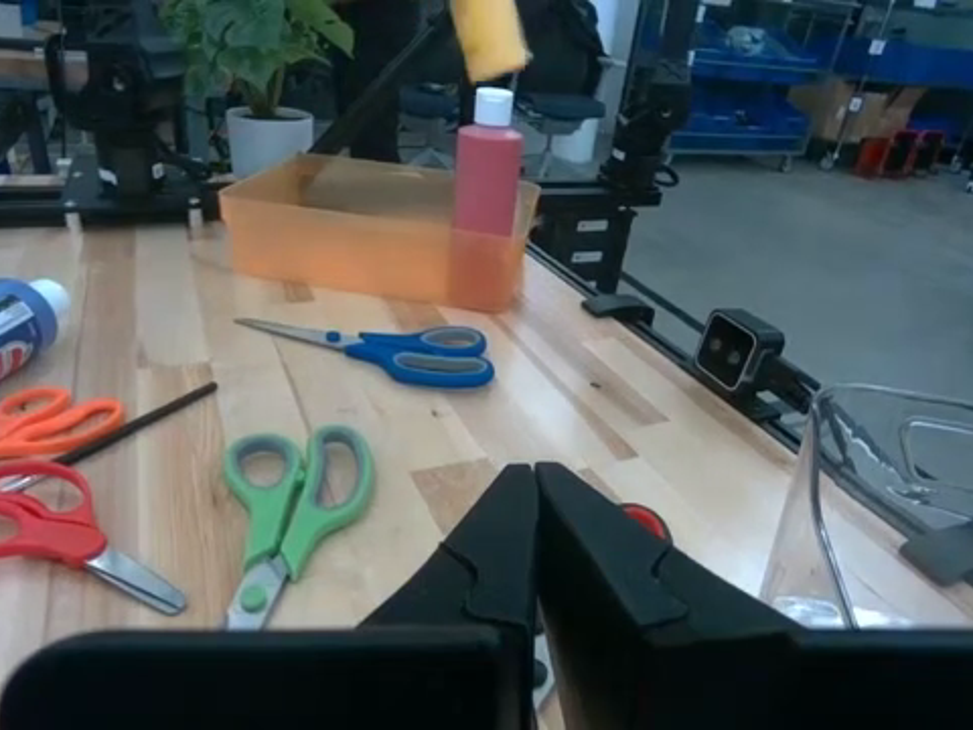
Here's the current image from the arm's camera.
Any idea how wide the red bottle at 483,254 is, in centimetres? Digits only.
4.7
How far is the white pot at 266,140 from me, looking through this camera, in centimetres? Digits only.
72.2
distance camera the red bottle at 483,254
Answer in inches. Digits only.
20.2
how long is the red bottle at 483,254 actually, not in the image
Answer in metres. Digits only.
0.167
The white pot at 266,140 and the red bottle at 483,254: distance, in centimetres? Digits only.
35.7
